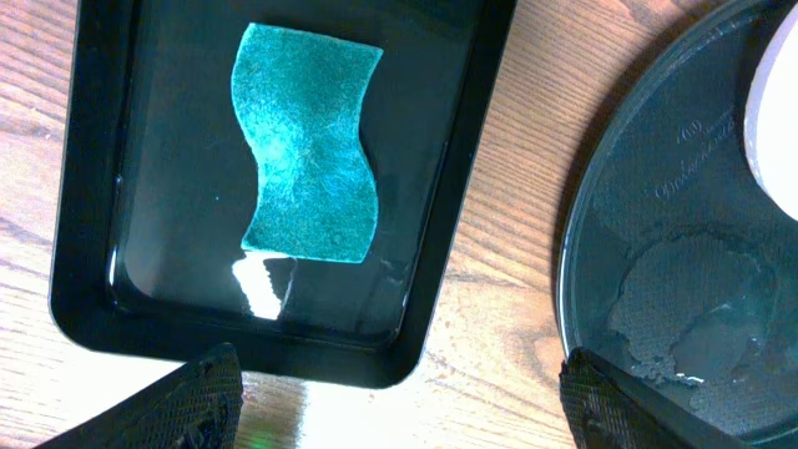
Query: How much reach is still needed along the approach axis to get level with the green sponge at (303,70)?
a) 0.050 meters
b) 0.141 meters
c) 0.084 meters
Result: b
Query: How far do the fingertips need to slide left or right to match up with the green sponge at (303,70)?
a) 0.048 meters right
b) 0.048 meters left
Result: b
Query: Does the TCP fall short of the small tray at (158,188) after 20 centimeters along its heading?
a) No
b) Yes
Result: a
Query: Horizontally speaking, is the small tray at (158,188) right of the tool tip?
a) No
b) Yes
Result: a
